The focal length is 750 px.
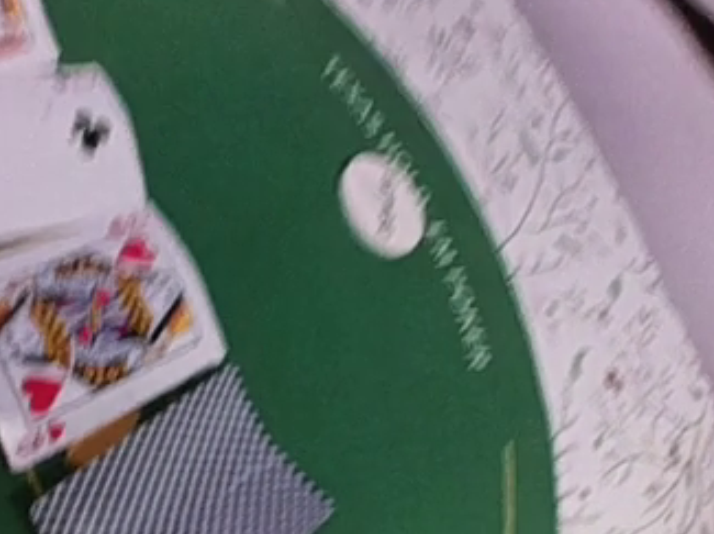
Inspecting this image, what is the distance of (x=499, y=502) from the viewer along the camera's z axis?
1.011 feet

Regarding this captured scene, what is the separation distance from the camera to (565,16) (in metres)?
0.60

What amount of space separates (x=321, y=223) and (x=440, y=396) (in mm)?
88

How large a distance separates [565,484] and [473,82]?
24.9 centimetres

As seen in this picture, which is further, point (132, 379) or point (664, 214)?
point (664, 214)

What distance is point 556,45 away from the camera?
609 mm

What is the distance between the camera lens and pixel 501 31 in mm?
522

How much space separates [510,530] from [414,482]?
0.06 metres

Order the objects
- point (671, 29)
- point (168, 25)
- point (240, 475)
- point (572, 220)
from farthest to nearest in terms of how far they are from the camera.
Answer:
point (671, 29) > point (572, 220) > point (168, 25) > point (240, 475)

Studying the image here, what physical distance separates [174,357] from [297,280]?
2.68 inches

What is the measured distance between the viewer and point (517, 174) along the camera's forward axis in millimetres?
443

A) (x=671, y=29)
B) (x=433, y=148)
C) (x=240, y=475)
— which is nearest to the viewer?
(x=240, y=475)

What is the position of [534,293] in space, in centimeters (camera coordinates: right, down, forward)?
(9.7, 1.4, 39.9)

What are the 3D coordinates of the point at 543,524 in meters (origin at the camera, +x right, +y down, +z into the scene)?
(0.086, 0.117, 0.322)

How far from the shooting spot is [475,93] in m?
0.45

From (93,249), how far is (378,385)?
123mm

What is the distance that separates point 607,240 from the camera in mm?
492

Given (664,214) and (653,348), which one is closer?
(653,348)

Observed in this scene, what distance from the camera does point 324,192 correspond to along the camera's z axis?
0.31 meters

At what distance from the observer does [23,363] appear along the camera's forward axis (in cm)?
18.9

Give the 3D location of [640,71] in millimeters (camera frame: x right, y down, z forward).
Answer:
(232, -161, 570)

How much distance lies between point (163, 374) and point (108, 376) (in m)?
0.02

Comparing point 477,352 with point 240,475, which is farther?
point 477,352
